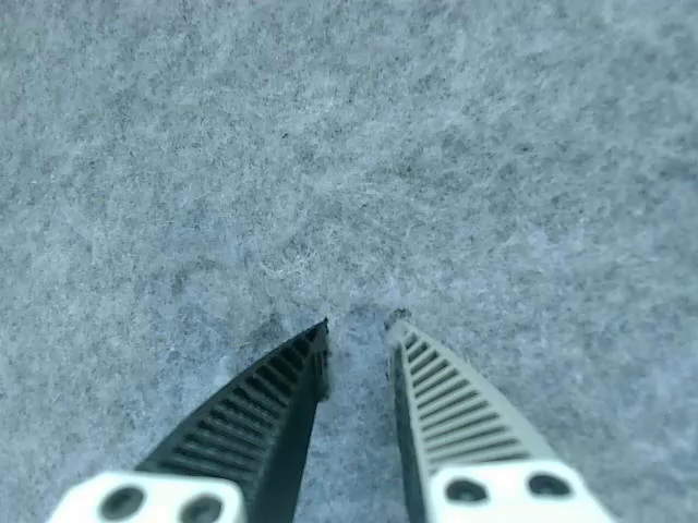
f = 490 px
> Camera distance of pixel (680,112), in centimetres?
approx. 10.3 centimetres
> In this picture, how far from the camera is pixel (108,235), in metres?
approx. 0.168 metres
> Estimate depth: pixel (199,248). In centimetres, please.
approx. 15.2 centimetres
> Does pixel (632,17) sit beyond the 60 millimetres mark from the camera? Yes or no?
yes
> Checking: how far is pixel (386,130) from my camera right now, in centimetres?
approx. 12.8 centimetres
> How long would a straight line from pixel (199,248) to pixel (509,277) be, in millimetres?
approx. 92 millimetres
